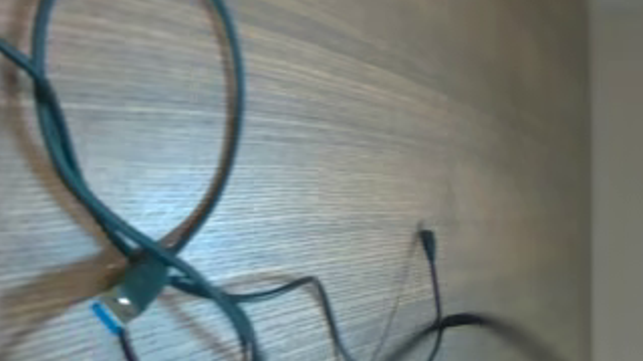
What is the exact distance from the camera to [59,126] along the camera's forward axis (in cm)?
21.6

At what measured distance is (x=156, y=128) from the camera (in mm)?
252

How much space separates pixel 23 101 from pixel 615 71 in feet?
2.953

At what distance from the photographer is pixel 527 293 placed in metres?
0.664

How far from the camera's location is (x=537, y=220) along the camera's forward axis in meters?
0.697

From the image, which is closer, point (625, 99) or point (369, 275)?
point (369, 275)

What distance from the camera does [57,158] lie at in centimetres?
21.5

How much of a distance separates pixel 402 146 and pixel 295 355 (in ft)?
0.545

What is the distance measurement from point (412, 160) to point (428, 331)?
12.3 centimetres

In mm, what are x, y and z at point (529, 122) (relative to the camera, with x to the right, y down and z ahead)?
(215, -60, 681)

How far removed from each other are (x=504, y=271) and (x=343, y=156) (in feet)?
0.998

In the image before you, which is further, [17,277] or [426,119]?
[426,119]

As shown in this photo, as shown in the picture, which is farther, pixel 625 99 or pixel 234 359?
pixel 625 99

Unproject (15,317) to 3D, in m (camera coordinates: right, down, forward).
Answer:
(-0.095, 0.042, 0.200)

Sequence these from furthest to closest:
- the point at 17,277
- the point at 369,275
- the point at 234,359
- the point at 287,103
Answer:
1. the point at 369,275
2. the point at 287,103
3. the point at 234,359
4. the point at 17,277

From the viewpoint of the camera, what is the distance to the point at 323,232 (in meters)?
0.349

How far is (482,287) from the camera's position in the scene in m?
0.554

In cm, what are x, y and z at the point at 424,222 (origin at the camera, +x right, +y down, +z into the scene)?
(7.2, 3.0, 45.8)

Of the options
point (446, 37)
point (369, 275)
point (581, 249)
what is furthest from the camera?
point (581, 249)

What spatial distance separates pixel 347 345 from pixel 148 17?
0.209 metres

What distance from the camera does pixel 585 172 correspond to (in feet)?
2.968

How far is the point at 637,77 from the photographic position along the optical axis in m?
0.921

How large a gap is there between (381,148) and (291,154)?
0.319 feet
